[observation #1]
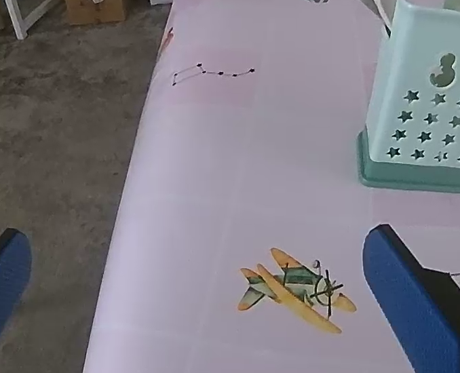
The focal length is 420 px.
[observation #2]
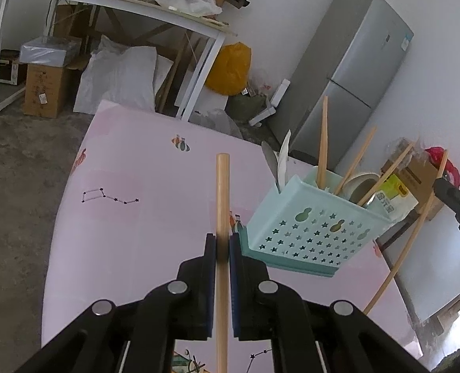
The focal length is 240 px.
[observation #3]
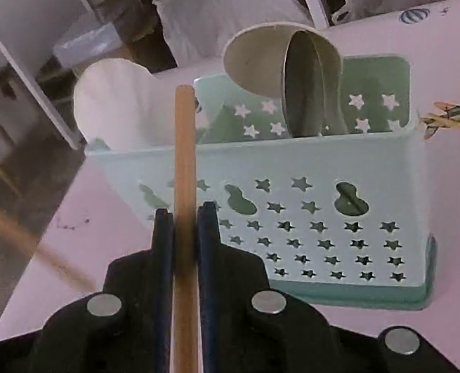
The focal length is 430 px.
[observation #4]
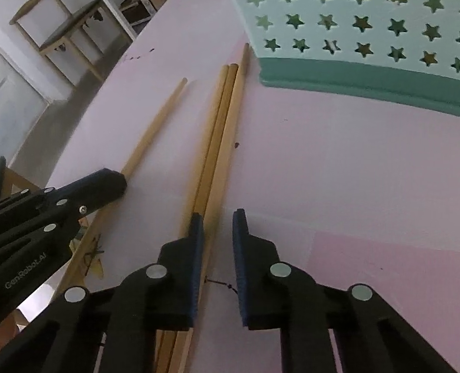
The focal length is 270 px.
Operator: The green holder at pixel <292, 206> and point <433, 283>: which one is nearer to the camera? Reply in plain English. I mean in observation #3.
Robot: The green holder at pixel <292, 206>, by the look of it.
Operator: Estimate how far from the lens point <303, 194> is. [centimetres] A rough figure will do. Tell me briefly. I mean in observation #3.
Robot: 20 centimetres from the camera.
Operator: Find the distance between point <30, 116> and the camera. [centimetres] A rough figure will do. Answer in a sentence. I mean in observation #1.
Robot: It's 106 centimetres away.
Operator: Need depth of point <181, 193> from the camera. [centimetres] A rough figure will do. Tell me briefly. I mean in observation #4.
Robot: Around 16 centimetres.
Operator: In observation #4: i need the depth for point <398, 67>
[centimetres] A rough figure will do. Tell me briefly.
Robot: Maybe 12 centimetres.
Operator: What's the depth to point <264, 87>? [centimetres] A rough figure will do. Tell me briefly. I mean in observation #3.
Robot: Approximately 21 centimetres.
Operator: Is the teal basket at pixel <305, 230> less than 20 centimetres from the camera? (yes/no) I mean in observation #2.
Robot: No
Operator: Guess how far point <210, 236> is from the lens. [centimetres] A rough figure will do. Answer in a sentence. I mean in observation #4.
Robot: That's 13 centimetres.
